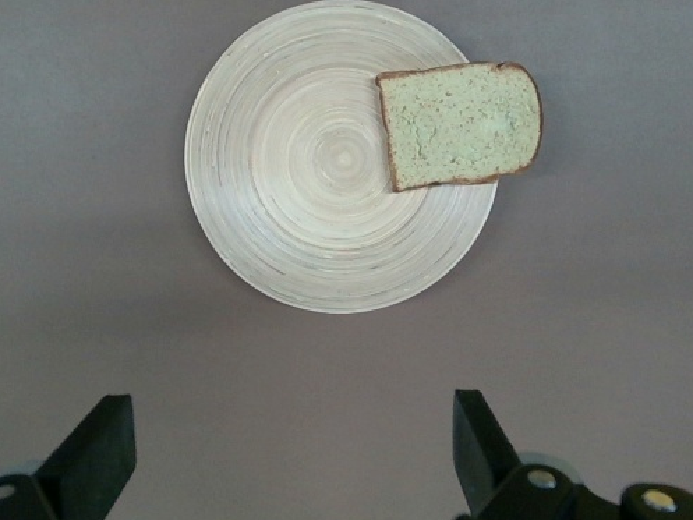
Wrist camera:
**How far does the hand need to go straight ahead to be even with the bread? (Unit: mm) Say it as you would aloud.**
Three hundred forty-two millimetres

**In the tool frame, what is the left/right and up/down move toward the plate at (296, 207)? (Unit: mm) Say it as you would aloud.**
Left twenty-five millimetres, then up twenty millimetres

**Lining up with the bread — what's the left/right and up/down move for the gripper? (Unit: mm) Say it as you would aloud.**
Right one hundred thirty-two millimetres, then up one hundred two millimetres

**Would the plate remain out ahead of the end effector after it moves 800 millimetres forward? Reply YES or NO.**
NO

